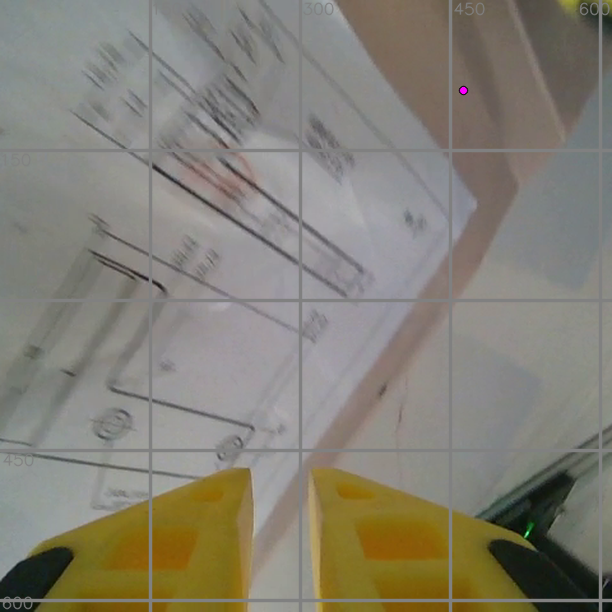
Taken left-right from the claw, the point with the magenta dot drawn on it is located 0.050 m to the right.
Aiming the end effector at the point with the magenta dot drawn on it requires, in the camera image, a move up.
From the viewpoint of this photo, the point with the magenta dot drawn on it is 0.136 m away.
